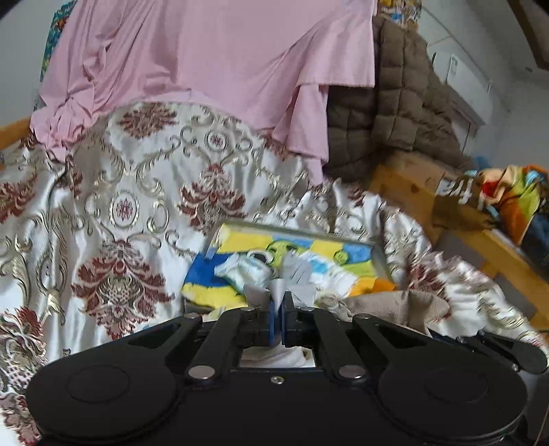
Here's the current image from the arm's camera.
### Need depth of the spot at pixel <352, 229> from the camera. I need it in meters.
Depth: 0.61 meters.

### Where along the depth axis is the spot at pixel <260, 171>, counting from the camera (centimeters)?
Roughly 62 centimeters from the viewpoint.

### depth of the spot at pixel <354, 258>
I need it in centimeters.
That's 53 centimeters.

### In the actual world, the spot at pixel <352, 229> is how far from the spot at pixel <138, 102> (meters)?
Looks like 0.69 meters.

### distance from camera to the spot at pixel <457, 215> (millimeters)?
It's about 502 millimeters away.

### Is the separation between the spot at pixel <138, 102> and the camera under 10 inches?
no

